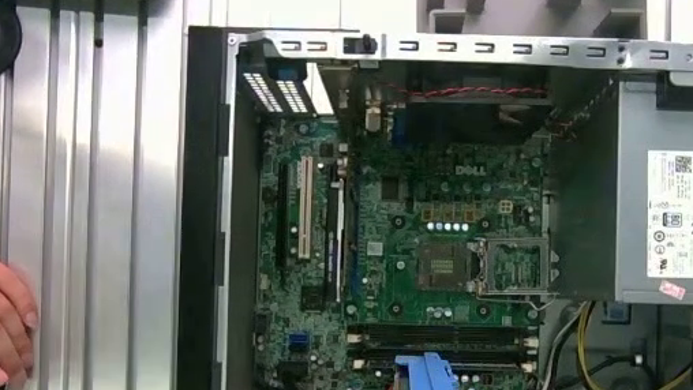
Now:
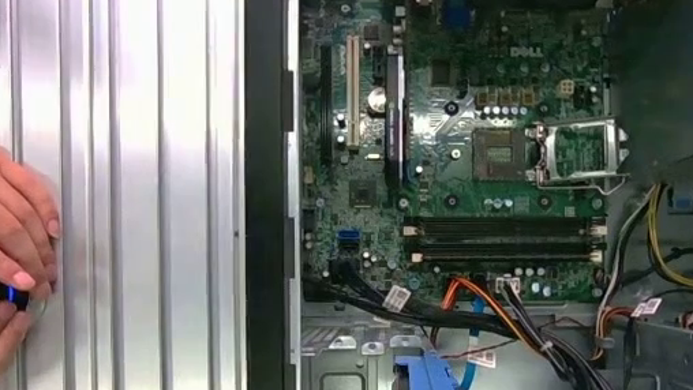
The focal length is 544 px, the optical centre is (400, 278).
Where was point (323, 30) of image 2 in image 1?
[283, 147]
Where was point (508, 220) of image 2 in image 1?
[448, 327]
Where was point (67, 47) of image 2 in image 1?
[52, 152]
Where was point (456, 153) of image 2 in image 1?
[401, 264]
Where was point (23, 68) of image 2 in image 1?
[12, 172]
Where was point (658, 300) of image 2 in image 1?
out of view
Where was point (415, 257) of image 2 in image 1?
[357, 363]
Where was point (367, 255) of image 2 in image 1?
[314, 358]
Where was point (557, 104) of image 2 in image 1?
[498, 220]
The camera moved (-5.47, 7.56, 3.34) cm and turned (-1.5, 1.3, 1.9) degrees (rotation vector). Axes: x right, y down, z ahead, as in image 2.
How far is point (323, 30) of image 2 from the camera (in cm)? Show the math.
Same point in image 1: (283, 147)
Lens distortion: small
Without the rotation = (283, 147) rotated by (1.5, -1.3, -1.9) degrees = (265, 135)
Parallax in y = 135 - 30 = 105 px
Pixels from centre = 135 - 278 = -143 px
Depth = (focal length × move down - pixels from centre × move ahead) / parallax = (544 × 7.56 - (-143) × 3.34) / 105 = (4112.64 - (-477.62)) / 105 = 4590.26 / 105 = 43.7 cm
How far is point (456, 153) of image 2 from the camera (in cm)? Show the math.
Same point in image 1: (401, 264)
Lens distortion: small
Without the rotation = (401, 264) rotated by (1.5, -1.3, -1.9) degrees = (388, 250)
Parallax in y = 250 - 153 = 97 px
Pixels from centre = 250 - 278 = -28 px
Depth = (focal length × move down - pixels from centre × move ahead) / parallax = (544 × 7.56 - (-28) × 3.34) / 97 = (4112.64 - (-93.52)) / 97 = 4206.16 / 97 = 43.4 cm
